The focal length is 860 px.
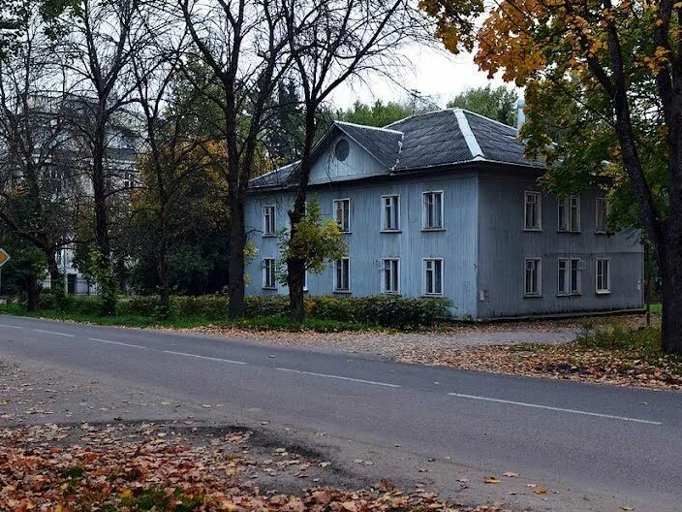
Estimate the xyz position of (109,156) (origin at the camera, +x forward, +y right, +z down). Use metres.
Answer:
(40.76, -11.08, -4.76)

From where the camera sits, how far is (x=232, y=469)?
26.2 feet

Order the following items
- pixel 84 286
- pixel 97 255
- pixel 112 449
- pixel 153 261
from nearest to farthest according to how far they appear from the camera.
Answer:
pixel 112 449 < pixel 97 255 < pixel 153 261 < pixel 84 286

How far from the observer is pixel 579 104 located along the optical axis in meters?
28.9

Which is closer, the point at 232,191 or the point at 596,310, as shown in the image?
the point at 232,191

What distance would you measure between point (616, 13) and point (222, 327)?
1797 cm

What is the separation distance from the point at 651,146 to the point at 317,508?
20.1 m

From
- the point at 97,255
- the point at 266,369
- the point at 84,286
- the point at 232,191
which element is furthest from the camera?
the point at 84,286

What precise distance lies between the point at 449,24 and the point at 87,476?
637cm

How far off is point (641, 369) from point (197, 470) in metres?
10.3

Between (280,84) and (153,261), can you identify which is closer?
(280,84)

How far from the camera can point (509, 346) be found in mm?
21582

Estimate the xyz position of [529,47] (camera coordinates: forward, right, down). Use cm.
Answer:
(1214, 261, -290)

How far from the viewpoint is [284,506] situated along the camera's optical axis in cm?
677

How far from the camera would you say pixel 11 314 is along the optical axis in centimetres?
3943

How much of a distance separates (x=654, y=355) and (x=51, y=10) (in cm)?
1246

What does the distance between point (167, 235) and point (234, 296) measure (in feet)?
29.5

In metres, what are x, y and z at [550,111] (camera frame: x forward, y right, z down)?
(20.61, 4.93, -3.41)

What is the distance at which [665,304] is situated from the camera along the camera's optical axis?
17131 millimetres

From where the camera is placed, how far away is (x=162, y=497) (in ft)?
22.4

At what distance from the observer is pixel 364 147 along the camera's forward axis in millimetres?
37390

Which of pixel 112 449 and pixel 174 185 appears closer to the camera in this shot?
pixel 112 449

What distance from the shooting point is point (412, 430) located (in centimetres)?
992
